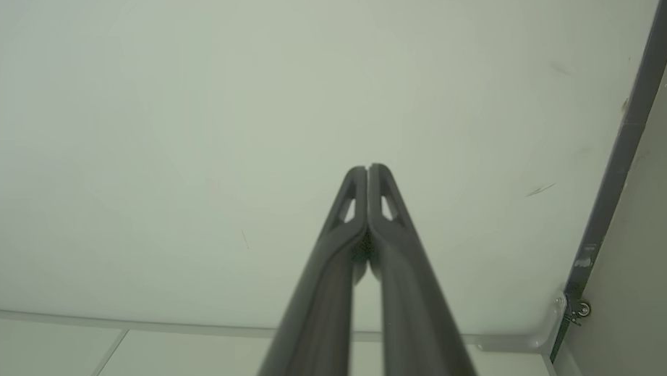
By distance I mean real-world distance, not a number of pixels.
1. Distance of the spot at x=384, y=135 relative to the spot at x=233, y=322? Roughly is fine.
approximately 72 centimetres
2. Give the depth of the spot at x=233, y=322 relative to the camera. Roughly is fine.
approximately 106 centimetres
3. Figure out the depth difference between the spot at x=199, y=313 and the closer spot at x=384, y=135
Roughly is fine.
approximately 32 centimetres
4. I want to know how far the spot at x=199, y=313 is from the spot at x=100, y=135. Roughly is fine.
approximately 56 centimetres
